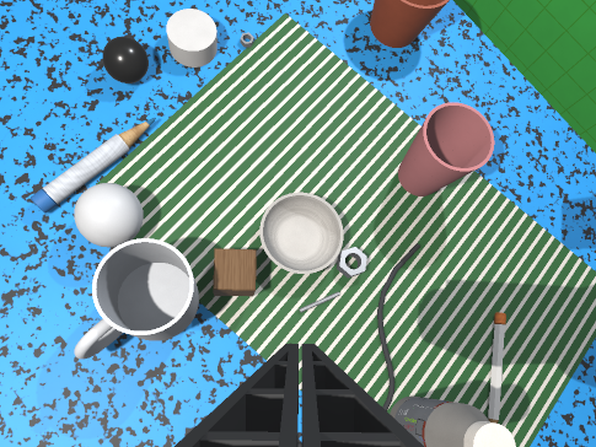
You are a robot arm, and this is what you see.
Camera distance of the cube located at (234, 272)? Approximately 0.414 meters.
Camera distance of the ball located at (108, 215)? Approximately 0.394 meters.
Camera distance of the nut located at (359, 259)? Approximately 0.465 meters.
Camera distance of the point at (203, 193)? Approximately 0.469 meters.
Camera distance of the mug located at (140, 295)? Approximately 0.428 meters.
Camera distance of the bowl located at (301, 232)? Approximately 0.468 meters.
